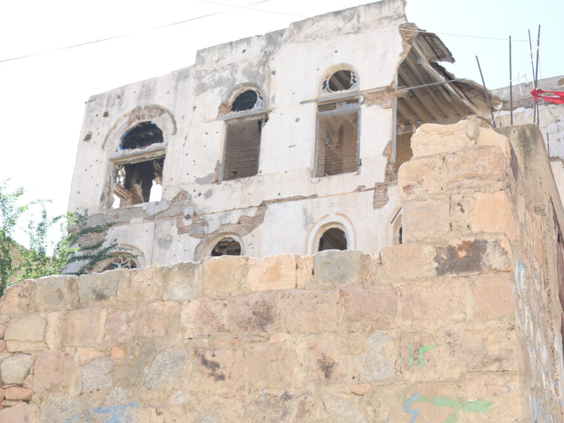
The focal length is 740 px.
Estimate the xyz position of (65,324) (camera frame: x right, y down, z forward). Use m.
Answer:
(-1.54, 0.80, 5.29)

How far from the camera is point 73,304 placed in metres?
5.34

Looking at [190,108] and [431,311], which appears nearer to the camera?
[431,311]

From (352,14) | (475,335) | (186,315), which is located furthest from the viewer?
(352,14)

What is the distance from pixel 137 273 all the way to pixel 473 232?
7.63 ft

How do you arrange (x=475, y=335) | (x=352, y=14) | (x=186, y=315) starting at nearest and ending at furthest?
(x=475, y=335) < (x=186, y=315) < (x=352, y=14)

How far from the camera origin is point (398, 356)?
4222 millimetres

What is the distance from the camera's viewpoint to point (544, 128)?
17.7m

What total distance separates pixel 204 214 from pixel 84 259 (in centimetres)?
306

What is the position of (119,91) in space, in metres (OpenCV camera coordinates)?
(-4.26, -3.15, 19.41)

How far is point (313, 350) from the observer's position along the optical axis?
176 inches

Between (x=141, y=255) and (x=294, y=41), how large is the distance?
6.08 meters

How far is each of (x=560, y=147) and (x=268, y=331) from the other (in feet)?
47.3

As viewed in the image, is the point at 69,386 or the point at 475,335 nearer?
the point at 475,335

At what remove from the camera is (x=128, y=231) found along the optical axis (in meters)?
17.3

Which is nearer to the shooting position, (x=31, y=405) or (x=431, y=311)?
(x=431, y=311)

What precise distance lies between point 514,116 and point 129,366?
15063mm

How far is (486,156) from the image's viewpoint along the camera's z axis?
439 cm

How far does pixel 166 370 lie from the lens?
485 centimetres

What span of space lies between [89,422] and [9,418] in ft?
2.20

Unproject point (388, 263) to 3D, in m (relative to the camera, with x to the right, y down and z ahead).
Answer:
(0.64, 0.31, 4.43)

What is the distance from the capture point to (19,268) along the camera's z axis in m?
14.7

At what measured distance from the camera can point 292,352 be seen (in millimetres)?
4533
